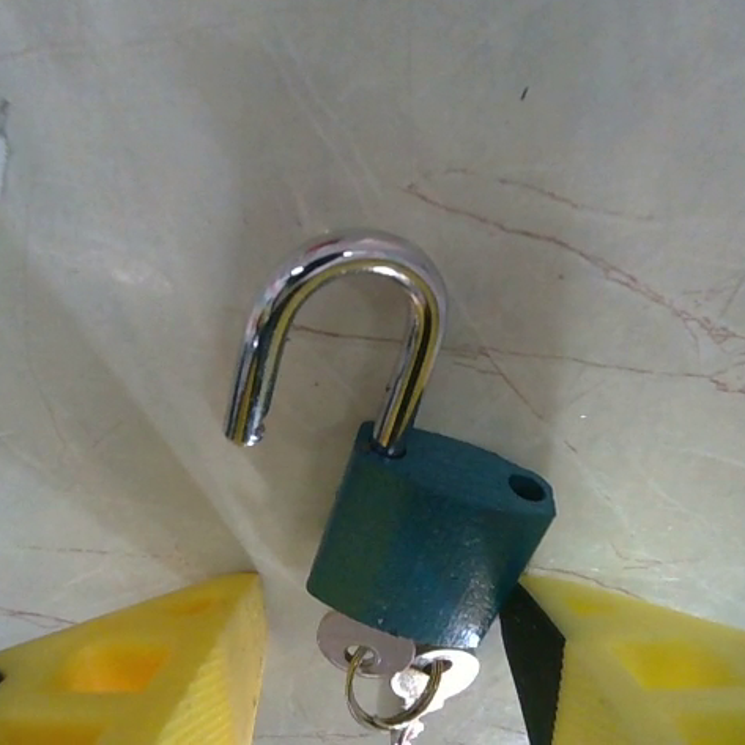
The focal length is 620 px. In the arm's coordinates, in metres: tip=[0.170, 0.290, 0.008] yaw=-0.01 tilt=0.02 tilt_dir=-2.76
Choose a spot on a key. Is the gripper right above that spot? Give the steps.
Key: pixel (366, 643)
Going straight down, the gripper lands at: (391, 602)
Error right in the picture ~ -0.004 m
Error up in the picture ~ -0.003 m
Picture right, in the arm's axes = (cos(yaw), sin(yaw)) = (cos(-0.01), sin(-0.01)) = (1.000, -0.010)
Picture up, in the arm's axes = (-sin(yaw), cos(yaw)) = (0.010, 1.000)
Move = error right * picture right + error up * picture up = -0.004 * (1.000, -0.010) + (-0.003) * (0.010, 1.000) = (-0.004, -0.003) m
Target = tip + move = (0.170, 0.290) + (-0.004, -0.003) = (0.166, 0.287) m
Distance to move = sqrt((-0.004)**2 + (-0.003)**2) = 0.005 m
Lined up (within 0.02 m)? 0.005 < 0.02, so yes
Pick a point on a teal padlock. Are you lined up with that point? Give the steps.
Teal padlock: pixel (429, 541)
Going straight down, the gripper lands at: (391, 602)
Error right in the picture ~ 0.005 m
Error up in the picture ~ 0.023 m
Picture right, in the arm's axes = (cos(yaw), sin(yaw)) = (cos(-0.01), sin(-0.01)) = (1.000, -0.010)
Picture up, in the arm's axes = (-sin(yaw), cos(yaw)) = (0.010, 1.000)
Move = error right * picture right + error up * picture up = 0.005 * (1.000, -0.010) + 0.023 * (0.010, 1.000) = (0.005, 0.023) m
Target = tip + move = (0.170, 0.290) + (0.005, 0.023) = (0.175, 0.313) m
Distance to move = sqrt(0.005**2 + 0.023**2) = 0.024 m
Lined up (within 0.02 m)? 0.024 >= 0.02, so no
